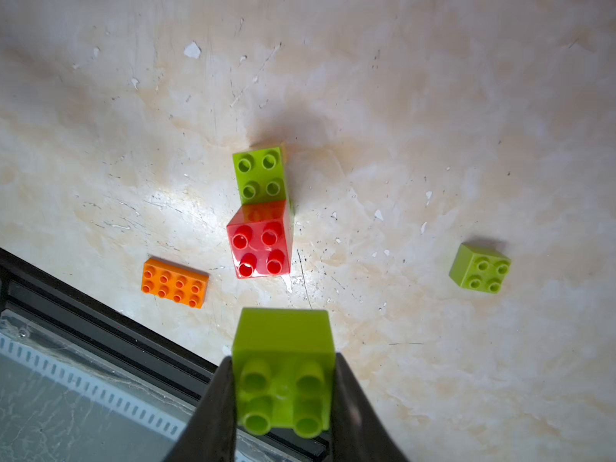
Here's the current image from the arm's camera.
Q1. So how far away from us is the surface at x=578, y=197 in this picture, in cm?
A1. About 23.9 centimetres from the camera.

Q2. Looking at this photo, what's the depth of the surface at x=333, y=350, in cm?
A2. Somewhere near 8.4 centimetres.

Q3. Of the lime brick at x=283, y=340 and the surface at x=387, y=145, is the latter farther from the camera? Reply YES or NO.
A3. YES

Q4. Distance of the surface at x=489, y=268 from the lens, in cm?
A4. It's 23.7 centimetres away.

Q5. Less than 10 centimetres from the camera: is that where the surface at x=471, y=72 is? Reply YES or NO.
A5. NO

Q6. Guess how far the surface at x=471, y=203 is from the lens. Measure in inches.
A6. Approximately 9.4 inches.

